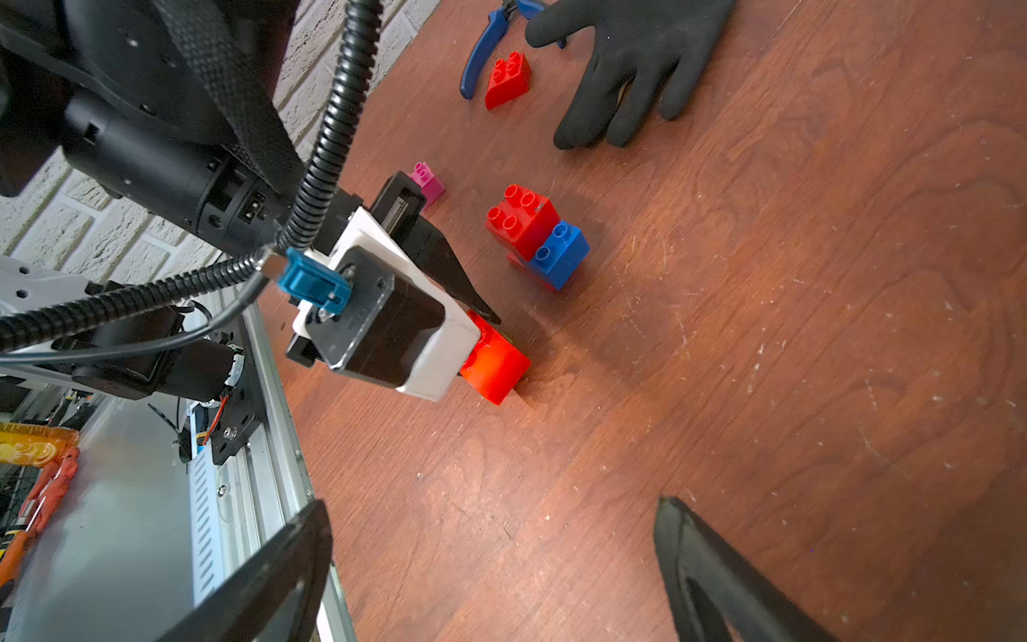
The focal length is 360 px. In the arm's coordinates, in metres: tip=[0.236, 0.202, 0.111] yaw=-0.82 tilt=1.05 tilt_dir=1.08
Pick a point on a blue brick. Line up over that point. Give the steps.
Blue brick: at (561, 252)
Where the gripper would land: (603, 523)
Error right in the picture: about 0.003 m
Error up in the picture: about 0.127 m
Picture right, in the arm's axes = (cos(yaw), sin(yaw)) = (cos(-0.82), sin(-0.82)) = (0.682, -0.731)
Picture up, in the arm's axes = (-sin(yaw), cos(yaw)) = (0.731, 0.682)
Move = error right * picture right + error up * picture up = 0.003 * (0.682, -0.731) + 0.127 * (0.731, 0.682) = (0.095, 0.084) m
New position = tip + move = (0.236, 0.202) + (0.095, 0.084) = (0.331, 0.286) m
Distance to move = sqrt(0.095^2 + 0.084^2) = 0.127 m
Lined up already (within 0.02 m)? 0.127 >= 0.02, so no
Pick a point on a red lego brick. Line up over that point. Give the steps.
Red lego brick: at (511, 72)
Where the gripper would land: (603, 523)
Error right in the picture: about -0.033 m
Error up in the picture: about 0.348 m
Picture right, in the arm's axes = (cos(yaw), sin(yaw)) = (cos(-0.82), sin(-0.82)) = (0.682, -0.731)
Picture up, in the arm's axes = (-sin(yaw), cos(yaw)) = (0.731, 0.682)
Move = error right * picture right + error up * picture up = -0.033 * (0.682, -0.731) + 0.348 * (0.731, 0.682) = (0.232, 0.261) m
New position = tip + move = (0.236, 0.202) + (0.232, 0.261) = (0.468, 0.463) m
Distance to move = sqrt(0.232^2 + 0.261^2) = 0.349 m
Lined up already (within 0.02 m)? 0.349 >= 0.02, so no
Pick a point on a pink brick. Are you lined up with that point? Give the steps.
Pink brick: at (436, 190)
Where the gripper would land: (603, 523)
Error right in the picture: about -0.124 m
Error up in the picture: about 0.263 m
Picture right, in the arm's axes = (cos(yaw), sin(yaw)) = (cos(-0.82), sin(-0.82)) = (0.682, -0.731)
Picture up, in the arm's axes = (-sin(yaw), cos(yaw)) = (0.731, 0.682)
Move = error right * picture right + error up * picture up = -0.124 * (0.682, -0.731) + 0.263 * (0.731, 0.682) = (0.108, 0.270) m
New position = tip + move = (0.236, 0.202) + (0.108, 0.270) = (0.344, 0.472) m
Distance to move = sqrt(0.108^2 + 0.270^2) = 0.291 m
Lined up (within 0.02 m)? 0.291 >= 0.02, so no
